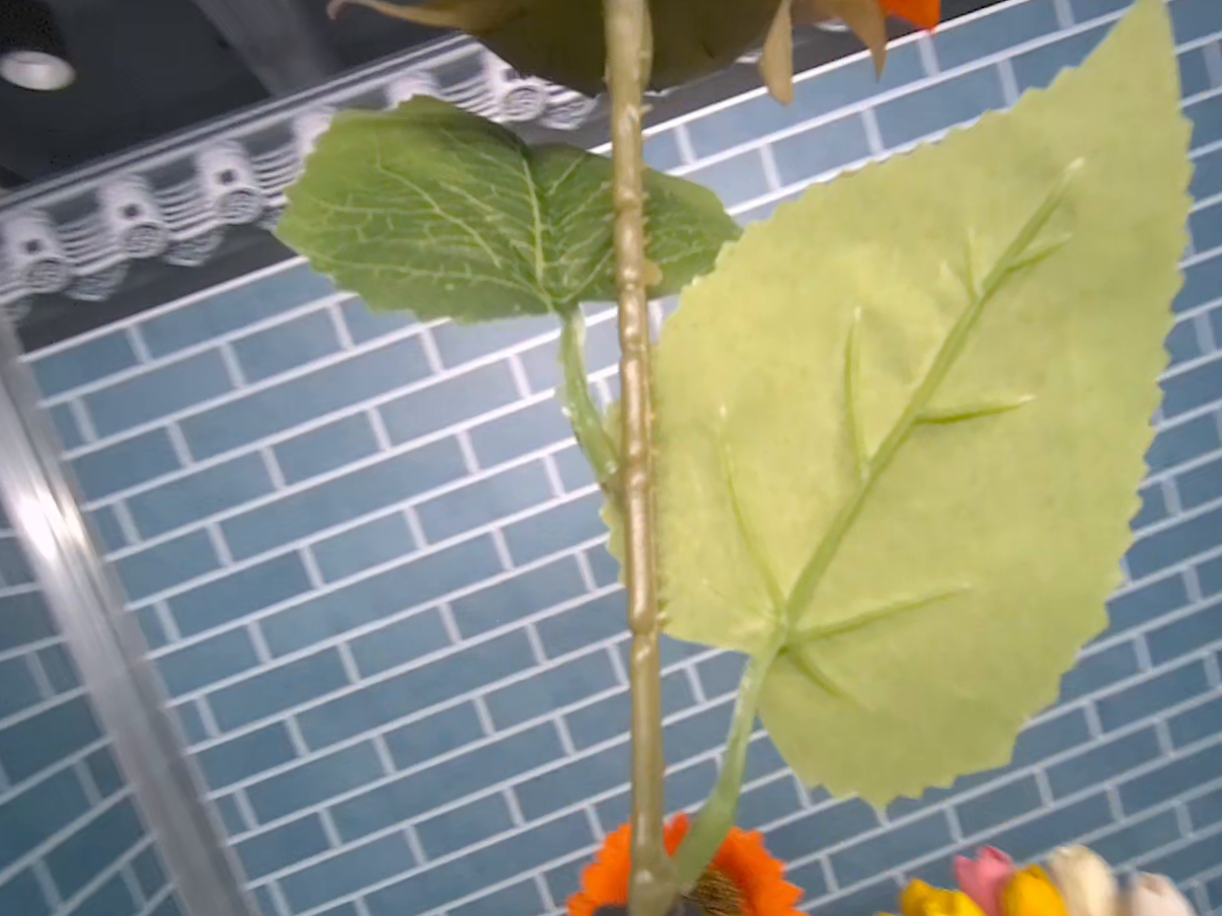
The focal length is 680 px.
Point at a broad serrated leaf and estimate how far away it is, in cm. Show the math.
Pixel: (912, 352)
Opposite edges: (661, 343), (1150, 419)
Span in the image = √((1150 - 661)² + (419 - 343)²) = 495 px
True span ≈ 6.1 cm
Distance = focal length · true span / span in the image = 680 · 6.1 / 495 = 8.4 cm
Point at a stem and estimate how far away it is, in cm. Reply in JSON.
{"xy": [635, 344], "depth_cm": 8.6}
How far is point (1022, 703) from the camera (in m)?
0.088
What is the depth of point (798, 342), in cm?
8.7
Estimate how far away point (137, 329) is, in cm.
54.4
